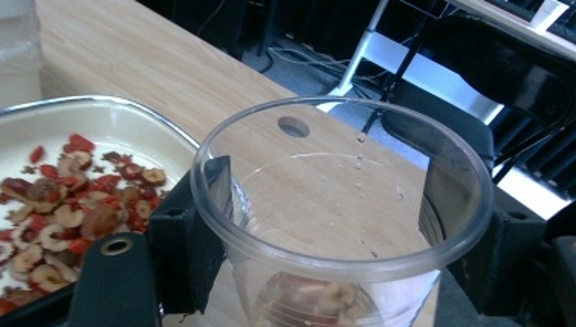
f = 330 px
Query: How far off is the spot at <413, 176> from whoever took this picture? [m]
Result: About 0.108 metres
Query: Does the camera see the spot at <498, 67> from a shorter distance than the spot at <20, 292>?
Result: No
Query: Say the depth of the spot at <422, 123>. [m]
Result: About 0.098 metres
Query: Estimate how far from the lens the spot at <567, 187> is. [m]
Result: About 2.007 metres
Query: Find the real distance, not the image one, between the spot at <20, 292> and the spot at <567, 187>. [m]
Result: About 2.627 metres
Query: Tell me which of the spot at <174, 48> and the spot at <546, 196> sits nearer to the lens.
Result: The spot at <174, 48>
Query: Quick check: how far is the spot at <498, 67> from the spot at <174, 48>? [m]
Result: About 0.785 metres
